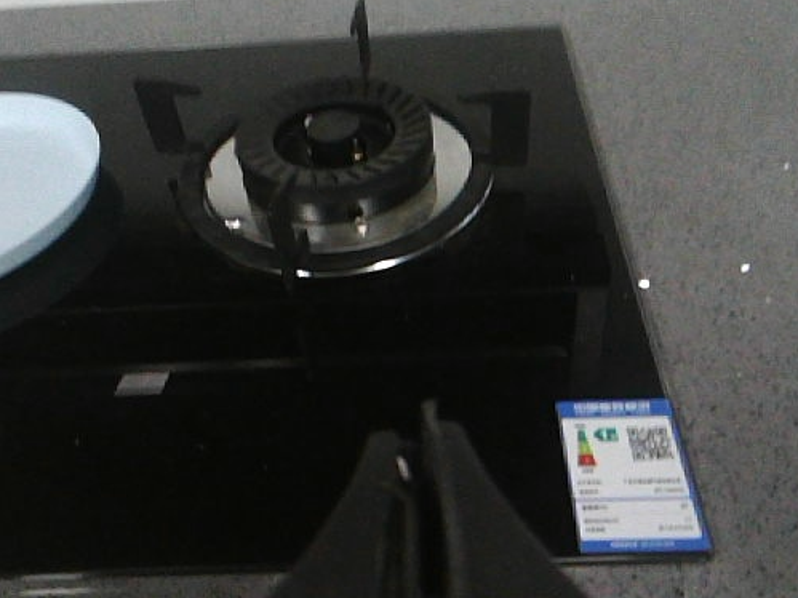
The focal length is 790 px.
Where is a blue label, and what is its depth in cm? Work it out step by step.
Pixel: (632, 474)
Opposite edges: (570, 483), (690, 471)
Apparent size = √((690 - 570)² + (483 - 471)²) = 121 px
Actual size ≈ 4.6 cm
Depth = focal length × actual size / apparent size = 790 × 4.6 / 121 = 30.0 cm
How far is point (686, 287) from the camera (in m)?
0.386
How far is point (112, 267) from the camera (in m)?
0.413
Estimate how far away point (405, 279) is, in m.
0.391
